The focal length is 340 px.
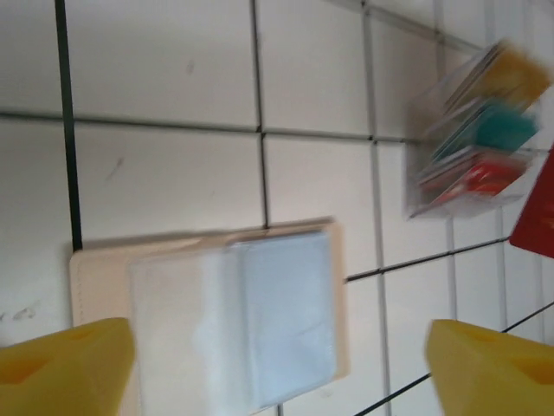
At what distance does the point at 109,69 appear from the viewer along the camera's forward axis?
0.517 ft

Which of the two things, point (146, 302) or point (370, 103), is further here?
point (370, 103)

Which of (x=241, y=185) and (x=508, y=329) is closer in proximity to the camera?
(x=241, y=185)

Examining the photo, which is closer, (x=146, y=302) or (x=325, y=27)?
(x=146, y=302)

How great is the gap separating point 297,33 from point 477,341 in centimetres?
20.5

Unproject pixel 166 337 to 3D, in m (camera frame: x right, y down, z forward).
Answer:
(-0.053, 0.062, 0.165)

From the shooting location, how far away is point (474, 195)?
27.1 centimetres

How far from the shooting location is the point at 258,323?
19.2 centimetres

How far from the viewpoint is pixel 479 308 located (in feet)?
1.129

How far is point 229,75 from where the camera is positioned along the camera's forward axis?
0.192 meters

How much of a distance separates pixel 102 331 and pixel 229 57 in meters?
0.160

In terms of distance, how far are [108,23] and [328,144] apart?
0.467 feet

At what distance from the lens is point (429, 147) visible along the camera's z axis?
267mm

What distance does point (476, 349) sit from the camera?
7.3 cm

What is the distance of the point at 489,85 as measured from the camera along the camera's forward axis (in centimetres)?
23.9

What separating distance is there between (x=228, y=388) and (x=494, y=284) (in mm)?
317

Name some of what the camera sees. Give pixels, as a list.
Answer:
- red card (536,217)

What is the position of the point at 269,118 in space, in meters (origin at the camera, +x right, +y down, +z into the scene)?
(-0.003, -0.055, 0.206)
